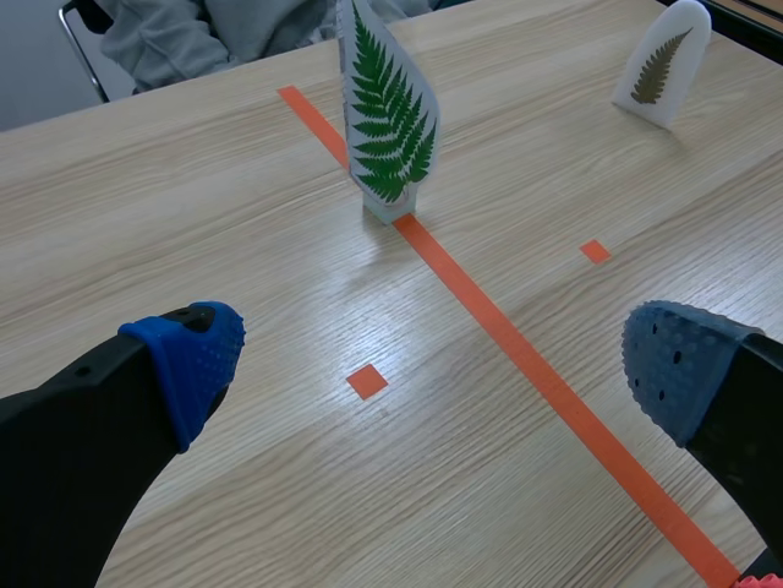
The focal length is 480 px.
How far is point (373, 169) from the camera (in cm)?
32.7
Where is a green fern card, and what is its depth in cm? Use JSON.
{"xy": [387, 118], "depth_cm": 29.7}
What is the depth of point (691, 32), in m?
0.391
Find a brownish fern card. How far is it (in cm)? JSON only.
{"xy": [660, 63], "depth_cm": 41.8}
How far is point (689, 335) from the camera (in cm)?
8.6
